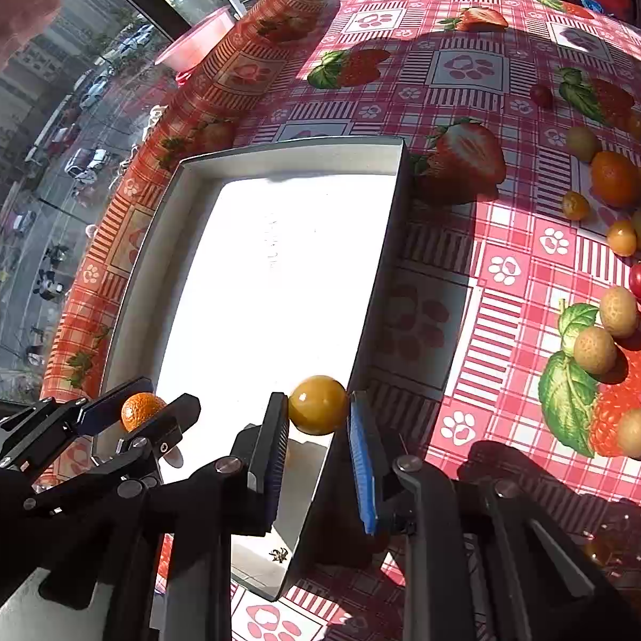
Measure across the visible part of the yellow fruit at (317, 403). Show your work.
Actual size ≈ 2.3 cm
Edges: (317, 375), (317, 436)
Size in pixels = 436 − 375 = 61 px
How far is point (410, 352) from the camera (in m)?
0.181
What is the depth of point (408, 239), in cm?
19.6
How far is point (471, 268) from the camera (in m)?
0.177
